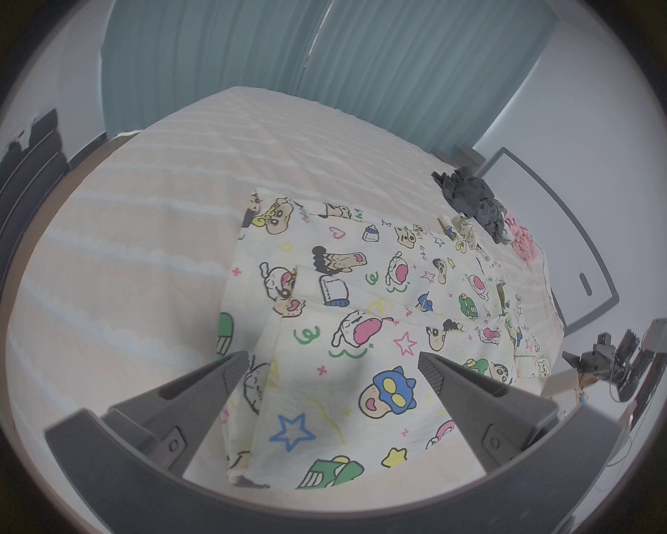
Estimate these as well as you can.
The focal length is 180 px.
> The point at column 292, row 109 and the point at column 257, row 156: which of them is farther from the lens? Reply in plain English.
Out of the point at column 292, row 109 and the point at column 257, row 156, the one further from the camera is the point at column 292, row 109.
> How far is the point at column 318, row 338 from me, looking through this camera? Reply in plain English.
In camera coordinates, the point at column 318, row 338 has a depth of 0.136 m.
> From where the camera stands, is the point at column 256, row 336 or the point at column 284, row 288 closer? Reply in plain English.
In this photo, of the point at column 256, row 336 and the point at column 284, row 288, the one closer to the camera is the point at column 256, row 336.
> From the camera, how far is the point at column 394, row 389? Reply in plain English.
The distance between the lens and the point at column 394, row 389 is 0.129 m.
